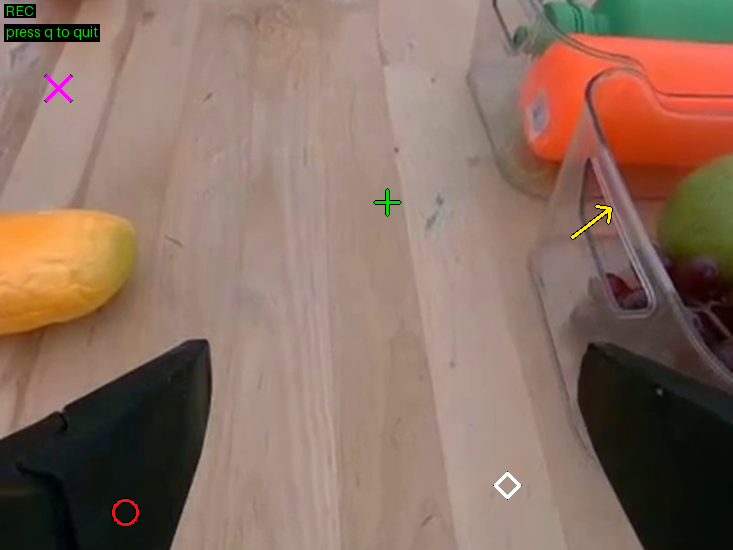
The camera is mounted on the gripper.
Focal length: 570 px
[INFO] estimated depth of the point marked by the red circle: 7.2 centimeters
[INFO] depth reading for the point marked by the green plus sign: 34.3 centimeters
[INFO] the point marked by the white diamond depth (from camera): 25.2 centimeters
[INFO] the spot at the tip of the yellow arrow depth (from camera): 22.4 centimeters
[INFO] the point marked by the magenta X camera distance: 37.0 centimeters
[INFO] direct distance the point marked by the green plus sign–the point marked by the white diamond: 17.0 centimeters
